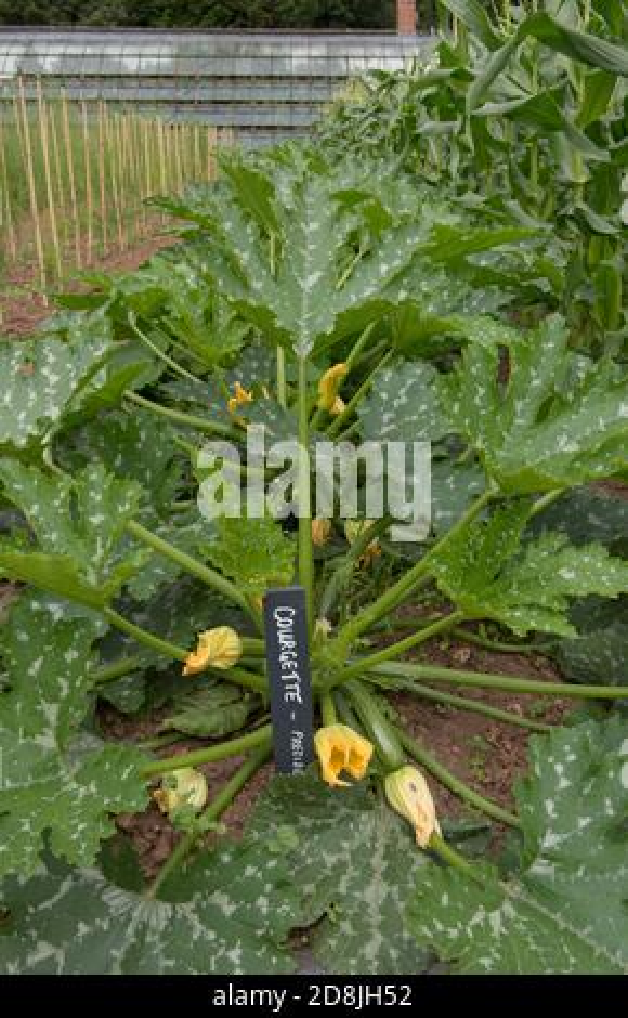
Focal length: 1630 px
### Between the yellow flower at (412, 802) and the green stem at (306, 497), what's the distance? Roughly is fine.
0.3 metres

### What's the distance to the green stem at (306, 497) from the camera position? Roughly is fine.
About 1.7 metres.

### Depth reading at the white-speckled leaf at (347, 873)? Roughly is fine.
It's 1.6 metres away.

### Going by depth from the camera, is the yellow flower at (412, 802) the nearer one relative to the large green leaf at (321, 252)?
yep

### Is the black plant label in excess of 2.8 metres from the lens?
nope

### Say the depth of the spot at pixel (206, 702). Roughly is fine.
Close to 1.8 metres.

### Next, the distance between the black plant label at (289, 679) and the white-speckled leaf at (347, 873). Roughly is fine.
It's about 0.2 metres.

